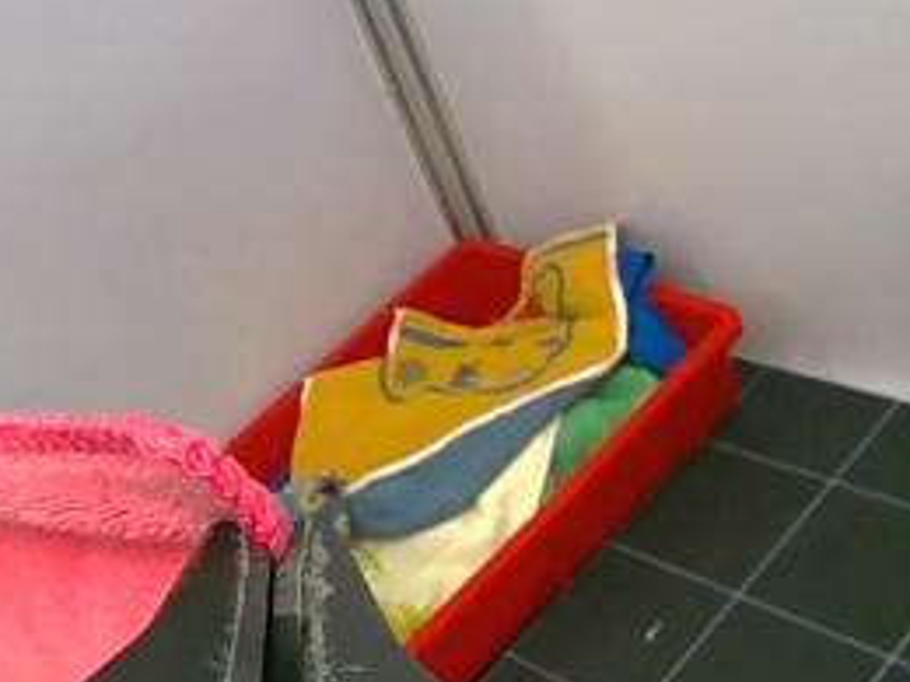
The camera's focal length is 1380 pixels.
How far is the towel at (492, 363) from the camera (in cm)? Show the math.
Physical size ~ 28.4 cm
Edge pixels: (312, 499), (617, 270)
Size in pixels = sqrt((617 - 312)**2 + (499 - 270)**2) = 381 px
Distance from the camera = focal length * physical size / size in pixels = 1380 * 28.4 / 381 = 102.9 cm
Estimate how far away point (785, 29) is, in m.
0.809
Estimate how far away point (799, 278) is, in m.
0.938
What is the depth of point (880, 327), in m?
0.915
